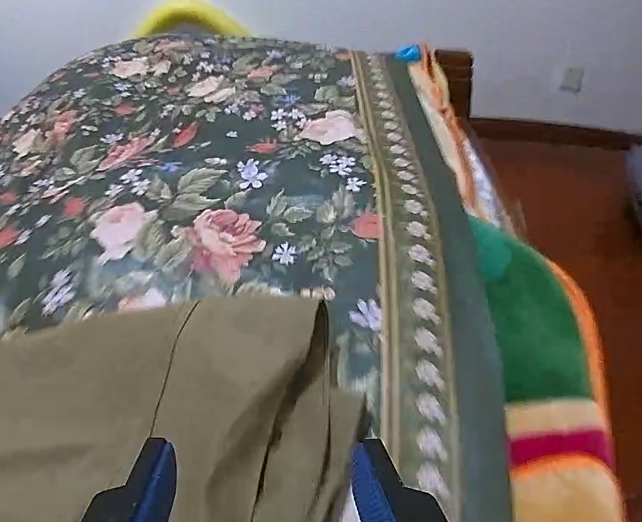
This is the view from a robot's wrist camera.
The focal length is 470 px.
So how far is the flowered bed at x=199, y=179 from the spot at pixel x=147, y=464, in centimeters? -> 25.7cm
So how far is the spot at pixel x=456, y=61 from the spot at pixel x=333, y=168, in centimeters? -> 57.9cm
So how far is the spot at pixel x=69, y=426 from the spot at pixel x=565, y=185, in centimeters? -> 145.0cm
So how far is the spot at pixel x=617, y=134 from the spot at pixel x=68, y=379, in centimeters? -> 186.8cm
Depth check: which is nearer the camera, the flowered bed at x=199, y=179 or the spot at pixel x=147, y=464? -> The spot at pixel x=147, y=464
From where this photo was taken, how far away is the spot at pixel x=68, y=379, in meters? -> 0.193m
